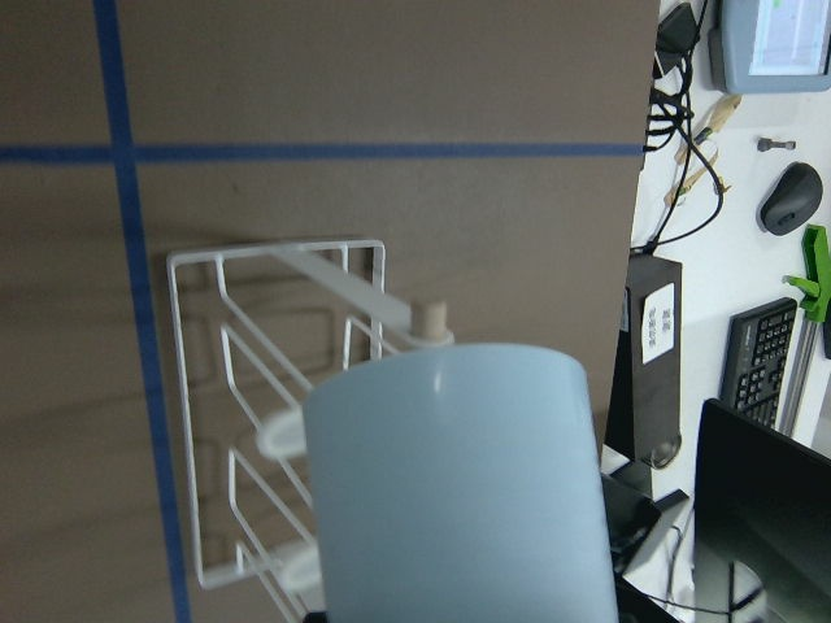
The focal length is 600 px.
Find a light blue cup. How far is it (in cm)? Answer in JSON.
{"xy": [457, 493], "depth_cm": 11.3}
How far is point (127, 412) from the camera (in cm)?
34.9
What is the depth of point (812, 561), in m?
0.549
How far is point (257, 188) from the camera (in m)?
0.351
